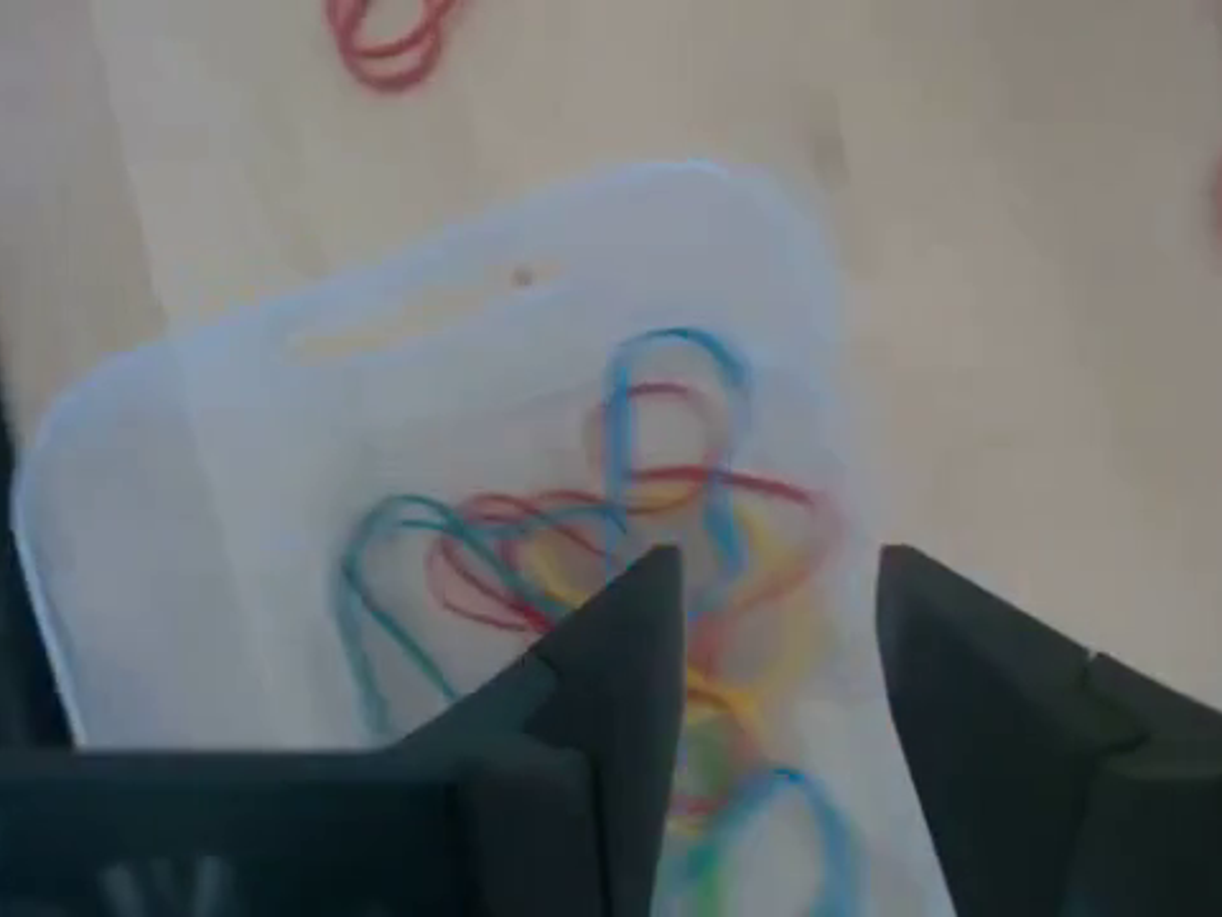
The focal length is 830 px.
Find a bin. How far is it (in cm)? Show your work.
Position in the image: (176, 406)
Edges: (55, 674), (862, 529)
Span in pixels = √((862 - 55)² + (674 - 529)²) = 820 px
Real span ≈ 20.9 cm
Distance = focal length × real span / span in pixels = 830 × 20.9 / 820 = 21.2 cm
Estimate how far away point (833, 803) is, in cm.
20.2
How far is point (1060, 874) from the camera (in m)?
0.06
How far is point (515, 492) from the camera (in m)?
0.21
